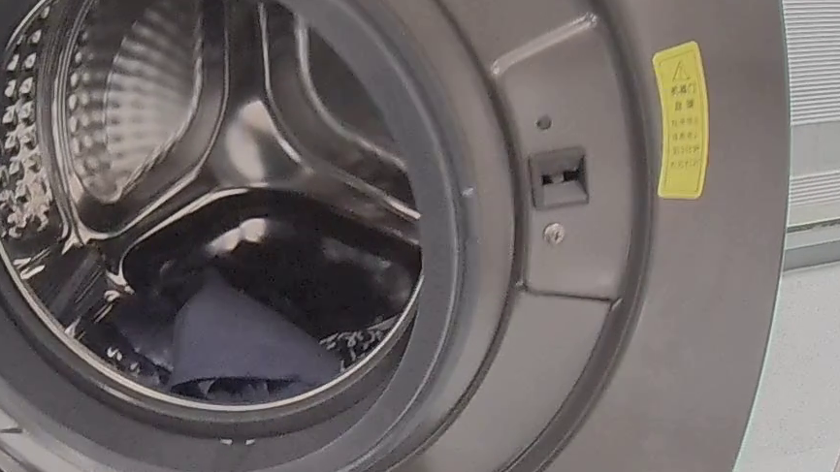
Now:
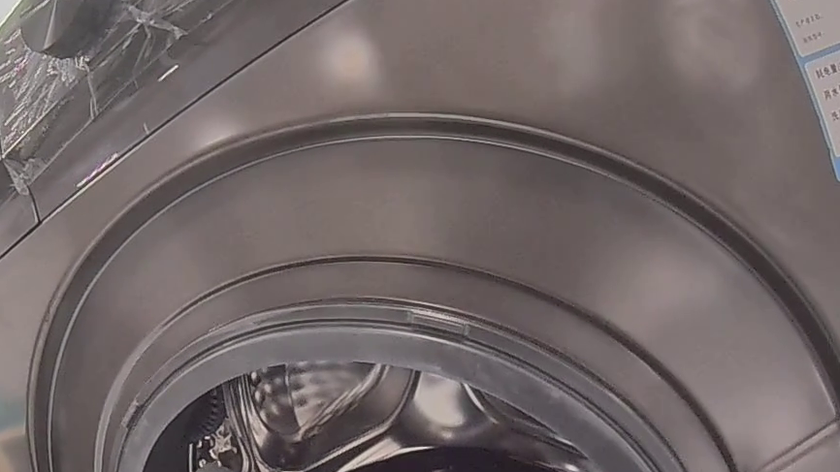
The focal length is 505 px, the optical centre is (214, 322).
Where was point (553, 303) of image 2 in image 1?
out of view
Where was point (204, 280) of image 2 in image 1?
out of view
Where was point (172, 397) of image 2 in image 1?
out of view
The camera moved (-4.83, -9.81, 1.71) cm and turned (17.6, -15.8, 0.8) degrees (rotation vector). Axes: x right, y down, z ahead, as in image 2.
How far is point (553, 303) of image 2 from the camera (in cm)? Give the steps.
In image 1: out of view, so can't triangulate
Depth ≈ 15.0 cm
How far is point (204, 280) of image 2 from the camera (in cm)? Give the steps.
In image 1: out of view, so can't triangulate
Depth ≈ 22.6 cm
